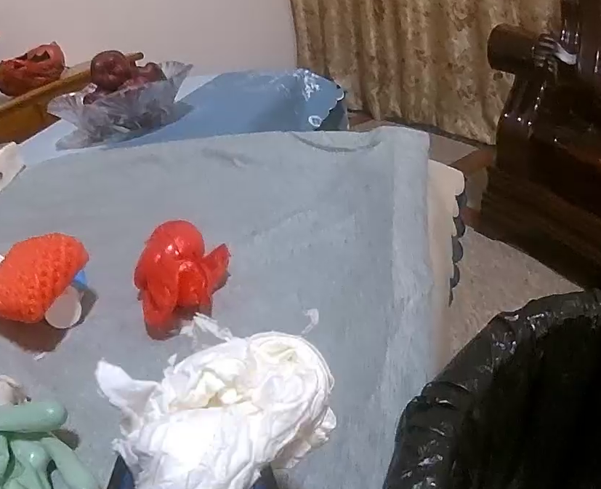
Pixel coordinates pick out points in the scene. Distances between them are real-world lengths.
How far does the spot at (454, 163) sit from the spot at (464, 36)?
It's about 66.2cm.
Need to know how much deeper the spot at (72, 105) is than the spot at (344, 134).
That's about 19.6cm.
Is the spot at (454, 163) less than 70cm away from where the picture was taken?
No
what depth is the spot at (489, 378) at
Roughly 19.5cm from the viewpoint.
